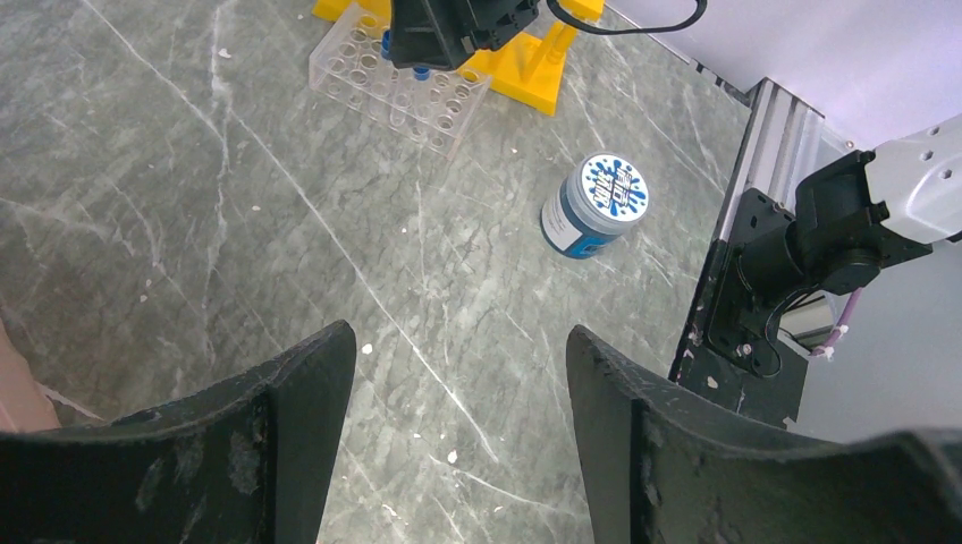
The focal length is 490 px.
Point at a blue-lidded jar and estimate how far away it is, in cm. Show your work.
Pixel: (599, 203)
Endpoints: (554, 247), (633, 168)
Apparent span = √((633 − 554)² + (247 − 168)²) = 112 px
Real span ≈ 8.9 cm
Distance from the camera = focal length × real span ÷ apparent span = 490 × 8.9 ÷ 112 = 38.9 cm
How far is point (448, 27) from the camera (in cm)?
27.5
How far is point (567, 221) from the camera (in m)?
0.388
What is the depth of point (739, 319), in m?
0.443
